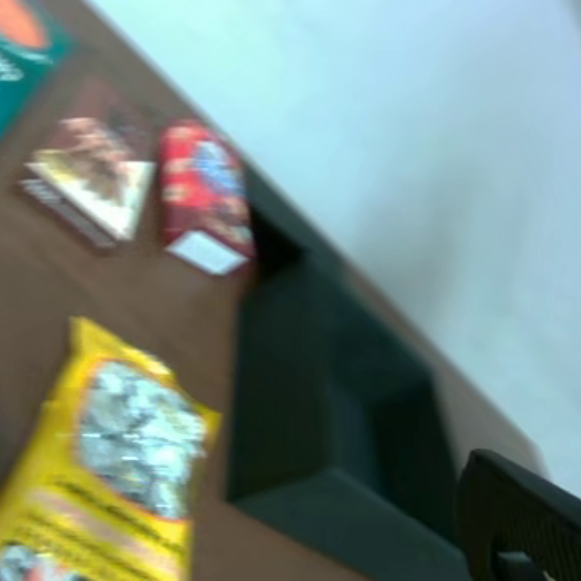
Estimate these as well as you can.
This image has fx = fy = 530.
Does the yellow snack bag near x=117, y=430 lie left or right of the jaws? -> left
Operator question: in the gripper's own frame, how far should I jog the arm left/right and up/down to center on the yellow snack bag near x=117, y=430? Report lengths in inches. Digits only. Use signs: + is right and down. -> (-2, 4)
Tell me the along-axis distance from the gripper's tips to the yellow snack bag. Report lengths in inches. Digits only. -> 5
